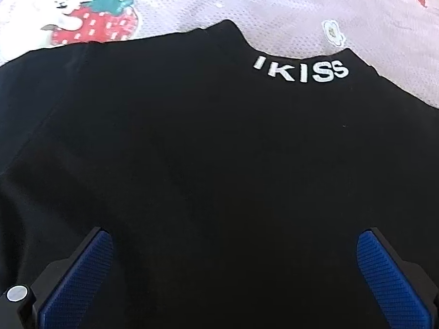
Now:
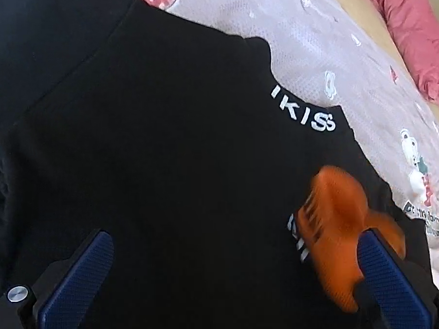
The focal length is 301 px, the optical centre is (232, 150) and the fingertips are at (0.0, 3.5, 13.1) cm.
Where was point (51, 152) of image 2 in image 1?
[28, 187]
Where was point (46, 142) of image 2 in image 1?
[24, 181]
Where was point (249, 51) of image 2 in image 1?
[213, 38]
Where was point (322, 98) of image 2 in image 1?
[326, 48]
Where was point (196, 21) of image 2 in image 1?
[158, 35]
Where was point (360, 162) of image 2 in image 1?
[396, 97]
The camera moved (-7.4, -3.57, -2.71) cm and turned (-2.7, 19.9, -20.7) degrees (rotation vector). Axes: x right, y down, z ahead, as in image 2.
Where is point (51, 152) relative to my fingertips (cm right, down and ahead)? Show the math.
Match in image 1: (28, 187)
Lens distortion: too large to triangulate
Depth ≈ 12.1 cm
Right of the camera ≈ -8.4 cm
Down from the camera ≈ 0.1 cm
From the fingertips = (right, down, depth) - fingertips = (-8.4, 0.1, 12.1) - (0.0, 3.5, 13.1) = (-8.4, -3.4, -1.0) cm
Is that point where the fingertips would close? no
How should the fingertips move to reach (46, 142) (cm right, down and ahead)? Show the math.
Match in image 1: (24, 181)
Lens distortion: too large to triangulate
Depth ≈ 12.0 cm
Right of the camera ≈ -8.6 cm
Down from the camera ≈ -0.4 cm
From the fingertips = (right, down, depth) - fingertips = (-8.6, -0.4, 12.0) - (0.0, 3.5, 13.1) = (-8.6, -3.9, -1.1) cm
Is that point where the fingertips would close? no
